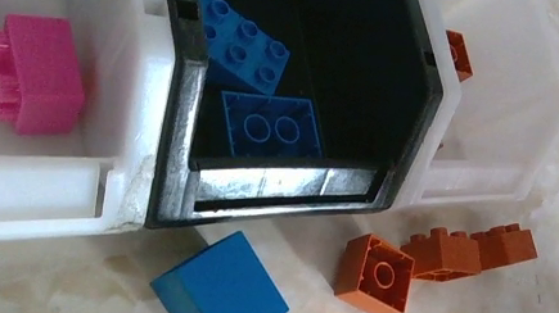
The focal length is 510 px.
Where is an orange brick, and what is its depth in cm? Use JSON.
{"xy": [374, 279], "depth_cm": 24.8}
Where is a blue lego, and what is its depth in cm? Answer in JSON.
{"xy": [220, 295], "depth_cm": 18.9}
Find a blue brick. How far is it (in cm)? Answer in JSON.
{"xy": [271, 126], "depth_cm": 23.5}
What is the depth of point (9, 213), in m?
0.15
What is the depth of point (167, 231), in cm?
21.5
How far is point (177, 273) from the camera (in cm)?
18.3
